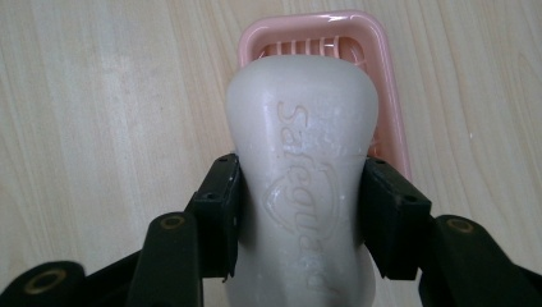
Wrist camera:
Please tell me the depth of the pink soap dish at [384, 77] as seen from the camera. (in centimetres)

15.5

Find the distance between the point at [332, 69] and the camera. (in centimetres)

8.0

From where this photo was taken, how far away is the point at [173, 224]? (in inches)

2.6

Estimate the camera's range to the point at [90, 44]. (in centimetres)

17.5

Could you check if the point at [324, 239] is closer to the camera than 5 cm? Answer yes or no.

No.

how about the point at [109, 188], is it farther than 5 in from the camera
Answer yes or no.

Yes.

